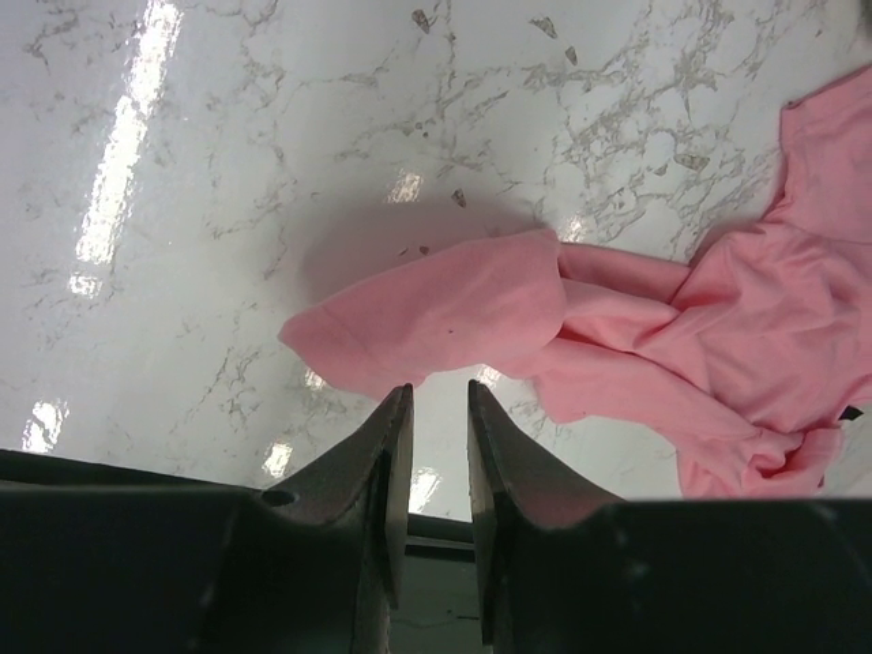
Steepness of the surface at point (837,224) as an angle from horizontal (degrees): 3
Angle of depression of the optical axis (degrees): 57
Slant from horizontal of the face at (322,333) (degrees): 28
